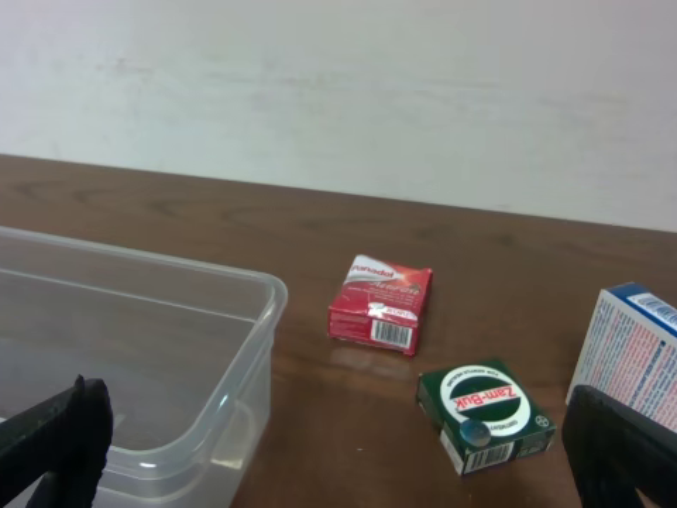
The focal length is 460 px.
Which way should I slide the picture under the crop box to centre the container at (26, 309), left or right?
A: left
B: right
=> B
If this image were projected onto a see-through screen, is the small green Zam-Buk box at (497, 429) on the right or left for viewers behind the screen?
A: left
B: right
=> A
